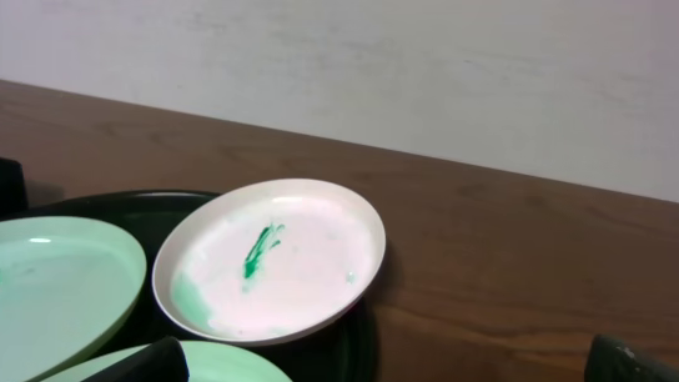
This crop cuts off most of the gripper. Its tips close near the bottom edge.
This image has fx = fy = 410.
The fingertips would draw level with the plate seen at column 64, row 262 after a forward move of 21.3 centimeters.
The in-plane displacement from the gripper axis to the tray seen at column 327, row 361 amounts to 3.6 centimeters left and 13.1 centimeters down.
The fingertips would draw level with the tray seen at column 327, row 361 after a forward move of 14.1 centimeters.
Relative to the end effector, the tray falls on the left.
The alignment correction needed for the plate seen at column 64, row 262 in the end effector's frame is 26.0 centimeters left and 9.5 centimeters down.
